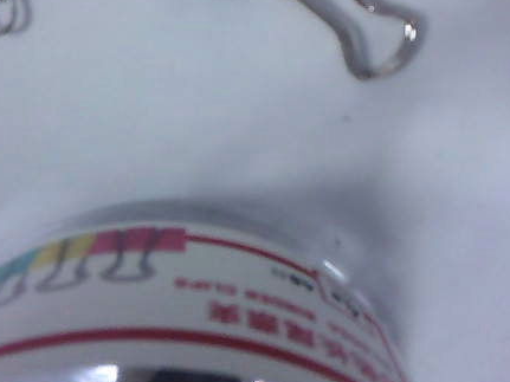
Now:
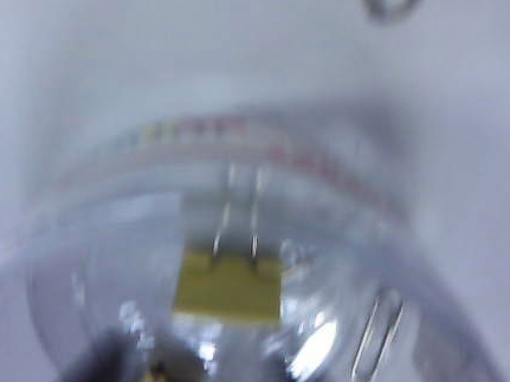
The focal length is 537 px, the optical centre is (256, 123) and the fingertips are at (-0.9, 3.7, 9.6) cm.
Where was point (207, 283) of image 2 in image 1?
out of view
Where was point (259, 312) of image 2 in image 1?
out of view
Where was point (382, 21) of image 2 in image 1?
[365, 82]
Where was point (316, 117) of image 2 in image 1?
[282, 205]
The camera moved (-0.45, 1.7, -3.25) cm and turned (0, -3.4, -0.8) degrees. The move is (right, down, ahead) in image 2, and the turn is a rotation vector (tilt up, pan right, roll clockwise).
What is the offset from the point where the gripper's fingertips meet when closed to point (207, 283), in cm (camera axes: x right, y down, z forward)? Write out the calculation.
Same point in image 1: out of view, so can't triangulate
Depth by eye: about 12.9 cm
Right of the camera = (x - centre x) * depth / focal length = (207 - 256) * 12.9 / 537 = -1.2 cm
Down from the camera = (y - centre y) * depth / focal length = (283 - 123) * 12.9 / 537 = 3.8 cm
From the fingertips = (right, down, depth) - fingertips = (-1.2, 3.8, 12.9) - (-0.9, 3.7, 9.6) = (-0.3, 0.1, 3.3) cm
Is that point where the fingertips would close? no
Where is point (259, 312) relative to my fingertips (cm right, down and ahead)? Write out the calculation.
Same point in image 1: out of view, so can't triangulate
Depth by eye: about 12.6 cm
Right of the camera = (x - centre x) * depth / focal length = (259 - 256) * 12.6 / 537 = 0.1 cm
Down from the camera = (y - centre y) * depth / focal length = (312 - 123) * 12.6 / 537 = 4.4 cm
From the fingertips = (right, down, depth) - fingertips = (0.1, 4.4, 12.6) - (-0.9, 3.7, 9.6) = (1.0, 0.7, 3.0) cm
Is that point where the fingertips would close? no
